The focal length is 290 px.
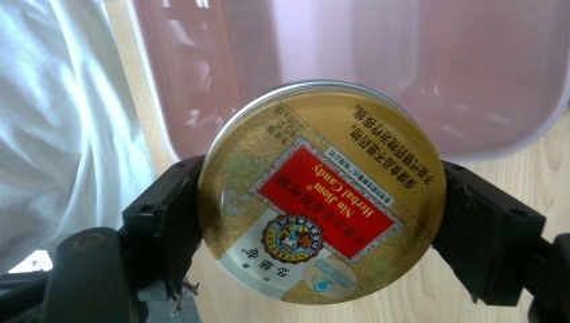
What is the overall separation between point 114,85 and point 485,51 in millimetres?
294

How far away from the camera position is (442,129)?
0.24 m

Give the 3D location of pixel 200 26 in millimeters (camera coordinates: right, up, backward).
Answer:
(-63, 102, -221)

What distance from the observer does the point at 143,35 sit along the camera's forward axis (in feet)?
0.71

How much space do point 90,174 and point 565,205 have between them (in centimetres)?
43.3

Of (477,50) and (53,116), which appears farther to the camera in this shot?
(53,116)

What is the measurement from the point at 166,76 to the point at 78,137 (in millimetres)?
106

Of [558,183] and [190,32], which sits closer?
[190,32]

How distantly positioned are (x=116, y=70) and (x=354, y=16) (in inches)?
7.60

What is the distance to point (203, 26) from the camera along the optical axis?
22.1 cm

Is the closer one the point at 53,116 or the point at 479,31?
the point at 479,31

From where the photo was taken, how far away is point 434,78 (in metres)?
0.23

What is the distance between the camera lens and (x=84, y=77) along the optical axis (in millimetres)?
239

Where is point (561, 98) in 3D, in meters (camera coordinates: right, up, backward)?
(0.217, 0.049, -0.228)

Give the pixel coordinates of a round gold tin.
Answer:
(323, 193)

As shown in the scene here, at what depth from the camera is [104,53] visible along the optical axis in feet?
0.76

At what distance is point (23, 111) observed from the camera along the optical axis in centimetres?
25.2

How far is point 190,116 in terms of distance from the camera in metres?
0.24
